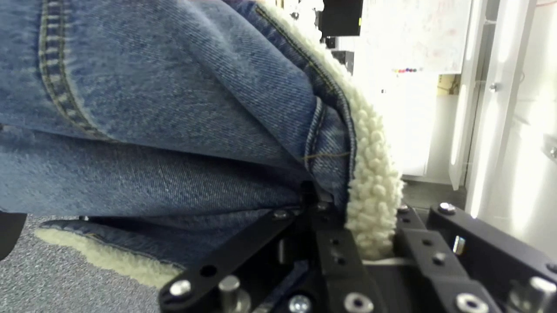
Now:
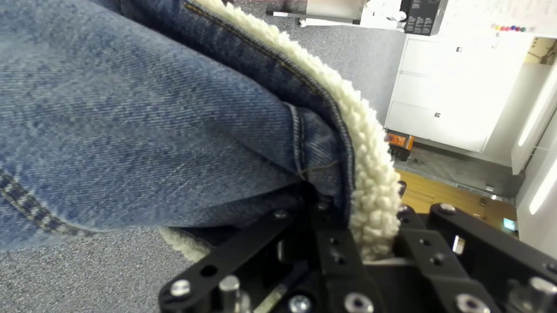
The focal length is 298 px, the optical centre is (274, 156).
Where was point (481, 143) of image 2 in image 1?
[422, 168]
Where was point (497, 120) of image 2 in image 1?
[429, 145]
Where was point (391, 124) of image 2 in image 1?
hidden
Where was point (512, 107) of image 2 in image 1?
[438, 132]
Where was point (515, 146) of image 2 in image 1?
[450, 165]
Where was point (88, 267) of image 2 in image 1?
out of view
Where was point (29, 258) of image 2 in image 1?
out of view
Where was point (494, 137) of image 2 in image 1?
[432, 161]
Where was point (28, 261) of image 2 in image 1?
out of view
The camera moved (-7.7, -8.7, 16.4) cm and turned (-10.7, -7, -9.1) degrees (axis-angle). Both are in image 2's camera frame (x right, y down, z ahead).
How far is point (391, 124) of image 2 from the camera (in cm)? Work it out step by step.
Match in image 1: hidden, so can't triangulate
Depth by eye ≈ 674.6 cm
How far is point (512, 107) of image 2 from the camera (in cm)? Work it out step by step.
Match in image 1: (438, 132)
Lens distortion: small
Without the rotation = (438, 132) rotated by (10.7, 7, 9.1) degrees = (501, 103)
Parallax in x = 501 − 512 = -11 px
Pixels from centre = 501 − 274 = 227 px
Depth = (focal length × move right − pixels from centre × move ahead) ÷ parallax = (298 × (-7.7) − 227 × 16.4) ÷ (-11) = (-2294.6 − 3722.8) ÷ (-11) = -6017.4 ÷ (-11) = 547.0 cm
